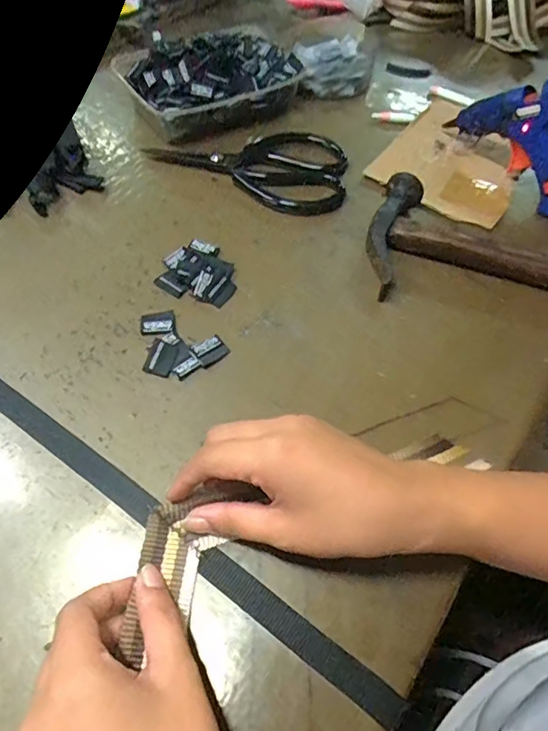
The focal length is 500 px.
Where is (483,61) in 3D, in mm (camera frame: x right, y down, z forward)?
(278, -404, 666)

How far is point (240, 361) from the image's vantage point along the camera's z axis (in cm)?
35.3

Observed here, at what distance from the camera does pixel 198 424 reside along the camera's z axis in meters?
0.320

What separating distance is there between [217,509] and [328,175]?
0.322 meters

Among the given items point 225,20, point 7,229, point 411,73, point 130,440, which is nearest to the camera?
point 130,440

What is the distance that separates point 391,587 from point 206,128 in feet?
1.371

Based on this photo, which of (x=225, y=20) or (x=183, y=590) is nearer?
(x=183, y=590)

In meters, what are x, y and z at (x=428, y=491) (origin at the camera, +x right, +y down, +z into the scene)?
(0.076, 0.062, 0.247)

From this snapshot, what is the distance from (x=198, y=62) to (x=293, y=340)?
0.324 metres

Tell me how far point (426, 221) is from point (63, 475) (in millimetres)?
338

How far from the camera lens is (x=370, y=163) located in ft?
1.568

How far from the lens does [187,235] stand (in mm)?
428

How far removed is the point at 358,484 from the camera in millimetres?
242

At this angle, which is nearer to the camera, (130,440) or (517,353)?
(130,440)

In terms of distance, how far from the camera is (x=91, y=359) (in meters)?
0.346

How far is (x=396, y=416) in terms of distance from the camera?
1.102ft

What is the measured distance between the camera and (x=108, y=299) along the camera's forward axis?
0.376 meters

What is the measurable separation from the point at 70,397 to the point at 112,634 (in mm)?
150

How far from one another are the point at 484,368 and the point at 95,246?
31.7 cm

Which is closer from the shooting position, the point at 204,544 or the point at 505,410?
the point at 204,544

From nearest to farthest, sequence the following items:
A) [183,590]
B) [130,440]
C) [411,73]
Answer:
1. [183,590]
2. [130,440]
3. [411,73]

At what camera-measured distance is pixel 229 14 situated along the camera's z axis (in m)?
0.678

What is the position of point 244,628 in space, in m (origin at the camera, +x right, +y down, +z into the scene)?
(-0.015, 0.137, 0.260)
